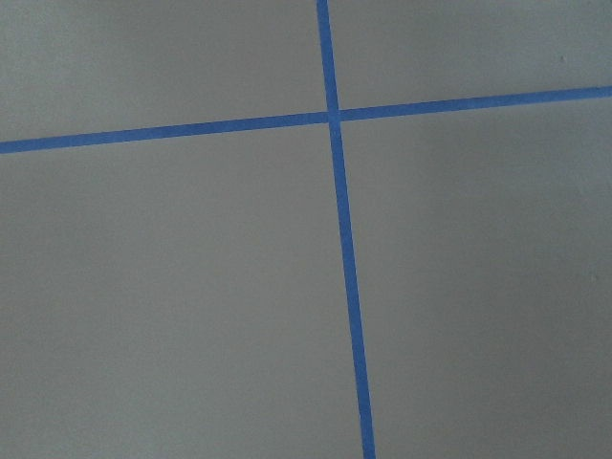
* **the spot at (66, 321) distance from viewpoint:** 37 centimetres
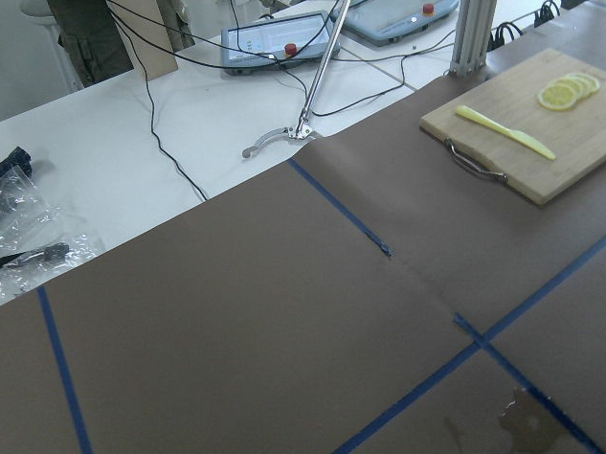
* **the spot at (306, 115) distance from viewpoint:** 95 centimetres
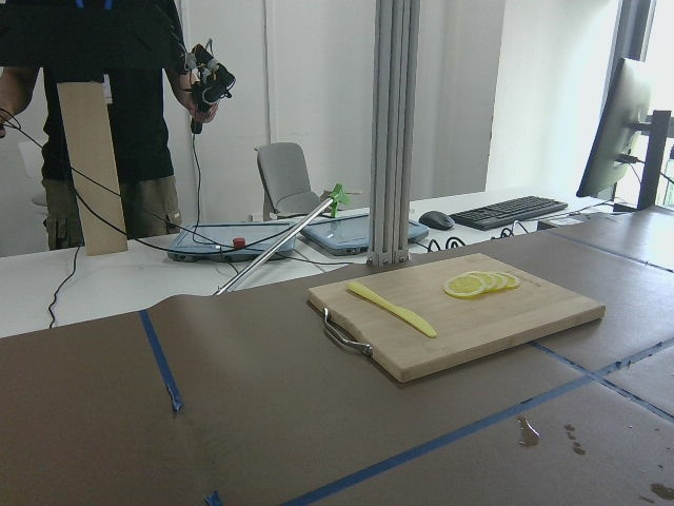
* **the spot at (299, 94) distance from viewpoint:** 268 centimetres
